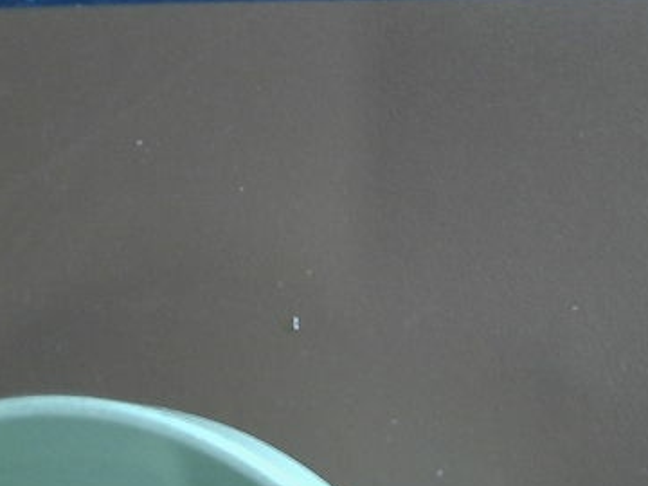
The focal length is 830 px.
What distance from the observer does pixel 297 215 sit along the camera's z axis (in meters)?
0.193

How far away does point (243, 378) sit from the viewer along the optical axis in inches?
7.56

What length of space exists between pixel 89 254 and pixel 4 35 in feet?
0.196

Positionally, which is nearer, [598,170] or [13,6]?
[598,170]

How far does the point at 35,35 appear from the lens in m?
0.215

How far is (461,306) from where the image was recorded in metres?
0.181

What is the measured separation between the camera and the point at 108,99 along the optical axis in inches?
8.20

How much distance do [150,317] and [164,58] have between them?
0.062 m

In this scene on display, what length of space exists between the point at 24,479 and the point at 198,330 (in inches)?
1.94

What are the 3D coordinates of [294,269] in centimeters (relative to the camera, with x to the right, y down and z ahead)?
(-0.7, 0.6, 19.2)

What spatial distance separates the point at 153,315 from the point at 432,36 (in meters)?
0.091

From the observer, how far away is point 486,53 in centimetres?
18.6

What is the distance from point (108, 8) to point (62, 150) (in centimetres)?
3.6

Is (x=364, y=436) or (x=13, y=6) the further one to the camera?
(x=13, y=6)

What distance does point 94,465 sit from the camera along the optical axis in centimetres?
18.5

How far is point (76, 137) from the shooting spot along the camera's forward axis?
0.209 meters

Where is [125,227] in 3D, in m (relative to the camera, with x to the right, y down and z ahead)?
(-0.047, -0.003, 0.204)

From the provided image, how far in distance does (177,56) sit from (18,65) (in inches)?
1.63

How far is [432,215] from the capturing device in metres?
0.185

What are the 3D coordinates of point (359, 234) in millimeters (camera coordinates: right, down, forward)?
(8, -2, 189)

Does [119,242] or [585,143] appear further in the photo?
[119,242]
